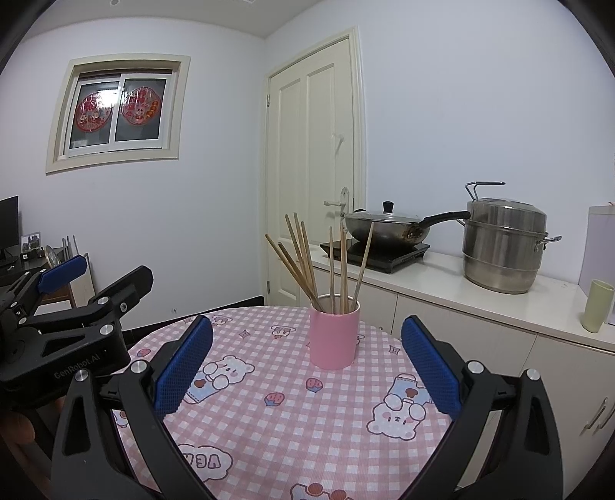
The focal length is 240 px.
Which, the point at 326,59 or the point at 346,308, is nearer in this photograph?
the point at 346,308

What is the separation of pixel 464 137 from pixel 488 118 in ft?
0.48

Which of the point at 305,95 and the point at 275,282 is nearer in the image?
the point at 305,95

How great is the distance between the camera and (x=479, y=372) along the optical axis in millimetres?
60

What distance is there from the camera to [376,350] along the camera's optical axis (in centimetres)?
40.2

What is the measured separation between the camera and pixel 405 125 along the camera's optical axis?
902 mm

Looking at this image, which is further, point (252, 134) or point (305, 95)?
point (252, 134)

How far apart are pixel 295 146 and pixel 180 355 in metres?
1.57

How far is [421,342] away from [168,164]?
1709 mm

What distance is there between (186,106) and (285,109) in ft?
2.40

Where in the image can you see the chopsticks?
[331,269]

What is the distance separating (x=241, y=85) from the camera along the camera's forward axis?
1525 millimetres

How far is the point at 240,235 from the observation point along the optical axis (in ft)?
5.92

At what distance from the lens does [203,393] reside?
0.922 feet

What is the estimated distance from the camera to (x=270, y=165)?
1.70 m

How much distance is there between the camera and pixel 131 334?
1300 millimetres

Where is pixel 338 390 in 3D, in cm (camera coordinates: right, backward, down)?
(4.8, -30.7, 20.7)

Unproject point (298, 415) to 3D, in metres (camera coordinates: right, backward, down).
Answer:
(-0.010, -0.259, 0.217)

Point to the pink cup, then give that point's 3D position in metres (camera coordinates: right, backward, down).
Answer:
[333, 333], at (0.041, -0.339, 0.124)
